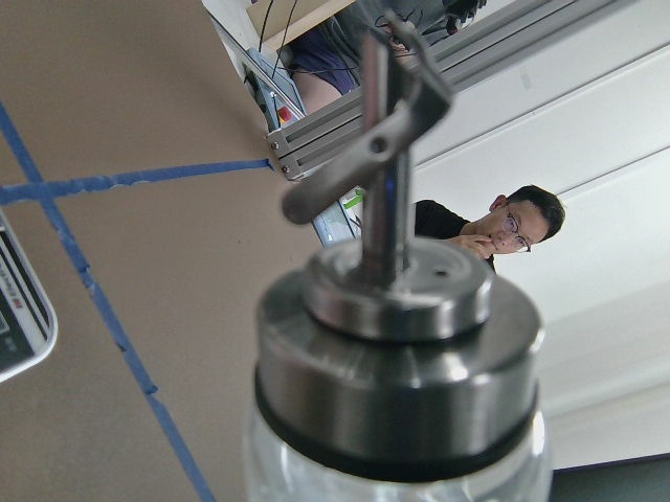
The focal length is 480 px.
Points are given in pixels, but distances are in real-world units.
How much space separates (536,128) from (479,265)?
7.807ft

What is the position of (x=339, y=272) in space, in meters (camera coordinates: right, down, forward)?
(0.001, 0.009, 0.195)

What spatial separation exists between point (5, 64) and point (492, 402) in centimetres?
31.3

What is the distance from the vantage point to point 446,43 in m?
0.549

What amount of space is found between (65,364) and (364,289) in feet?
0.515

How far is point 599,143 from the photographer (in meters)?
2.293

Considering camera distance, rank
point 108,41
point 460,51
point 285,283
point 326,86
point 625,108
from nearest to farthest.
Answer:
1. point 285,283
2. point 108,41
3. point 460,51
4. point 326,86
5. point 625,108

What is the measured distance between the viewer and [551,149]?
92.15 inches

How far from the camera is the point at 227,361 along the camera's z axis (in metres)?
0.357

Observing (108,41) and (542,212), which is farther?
(542,212)

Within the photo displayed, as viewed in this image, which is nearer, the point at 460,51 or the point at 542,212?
the point at 460,51

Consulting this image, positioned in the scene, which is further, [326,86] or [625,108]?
[625,108]

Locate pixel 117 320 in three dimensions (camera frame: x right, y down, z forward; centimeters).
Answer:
(-12.5, 4.1, 27.7)

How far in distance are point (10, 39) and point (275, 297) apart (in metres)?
0.237

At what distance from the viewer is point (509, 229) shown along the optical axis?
1494 mm

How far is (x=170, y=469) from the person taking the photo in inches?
10.52

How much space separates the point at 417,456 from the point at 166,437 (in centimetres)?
16.7

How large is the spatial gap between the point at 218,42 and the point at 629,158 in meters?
2.274

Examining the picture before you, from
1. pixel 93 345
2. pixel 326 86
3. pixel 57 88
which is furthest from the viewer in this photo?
pixel 326 86

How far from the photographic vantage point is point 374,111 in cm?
16.7

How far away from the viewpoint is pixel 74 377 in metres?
0.237

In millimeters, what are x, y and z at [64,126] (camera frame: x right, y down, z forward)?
(-170, -77, 302)

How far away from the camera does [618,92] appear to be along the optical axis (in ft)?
7.310
